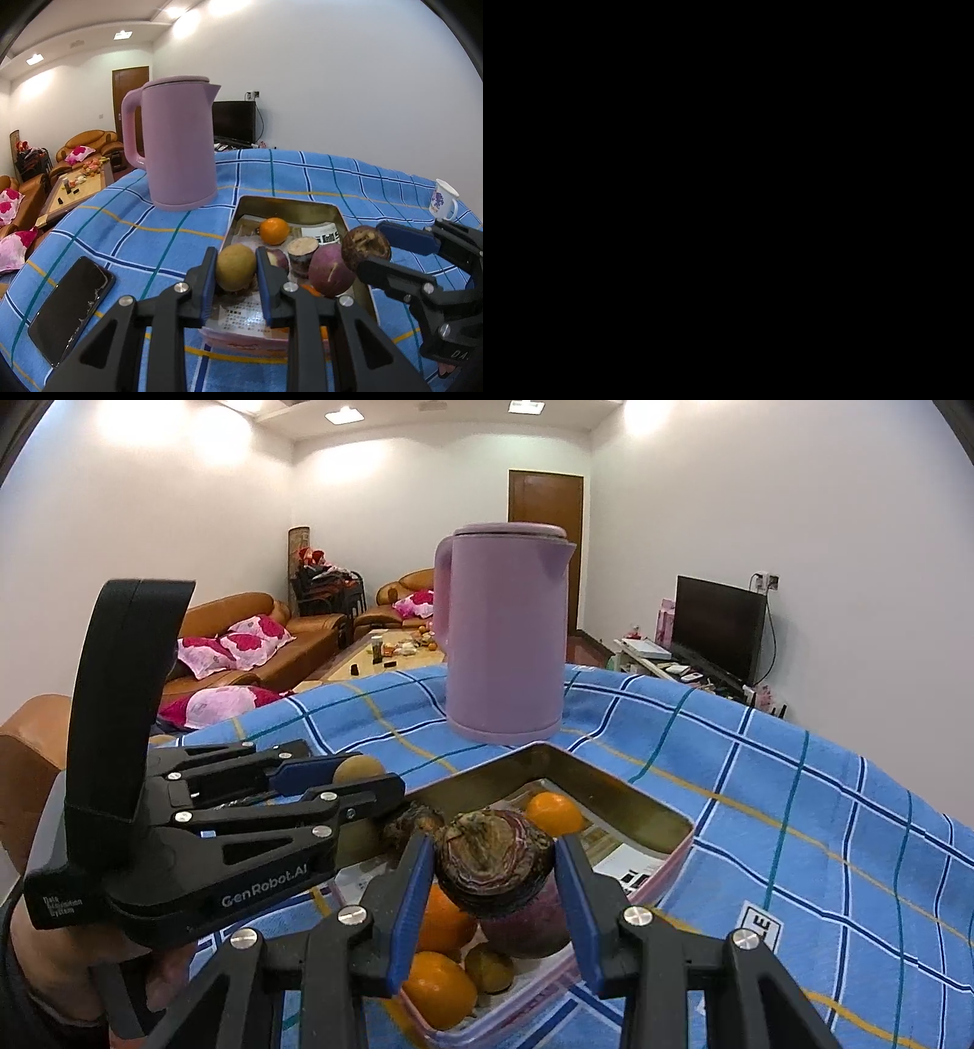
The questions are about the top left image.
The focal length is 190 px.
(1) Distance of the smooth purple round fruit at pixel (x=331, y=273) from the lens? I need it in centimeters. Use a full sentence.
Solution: The smooth purple round fruit at pixel (x=331, y=273) lies at roughly 13.4 cm from the camera.
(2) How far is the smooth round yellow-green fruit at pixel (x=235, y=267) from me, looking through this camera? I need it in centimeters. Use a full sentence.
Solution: The estimated depth of the smooth round yellow-green fruit at pixel (x=235, y=267) from the camera is 10.1 cm.
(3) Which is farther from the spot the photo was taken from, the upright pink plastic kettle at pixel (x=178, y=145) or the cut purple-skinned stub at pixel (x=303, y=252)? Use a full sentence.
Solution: Of the pair the upright pink plastic kettle at pixel (x=178, y=145) and the cut purple-skinned stub at pixel (x=303, y=252), the one farther out is the upright pink plastic kettle.
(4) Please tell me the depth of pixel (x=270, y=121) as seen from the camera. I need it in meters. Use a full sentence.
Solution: The distance between the lens and pixel (x=270, y=121) is 1.671 m.
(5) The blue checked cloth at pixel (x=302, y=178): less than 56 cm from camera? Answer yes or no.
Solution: Yes
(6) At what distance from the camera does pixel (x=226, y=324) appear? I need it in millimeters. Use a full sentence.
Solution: From the viewpoint of this photo, pixel (x=226, y=324) is 147 mm away.
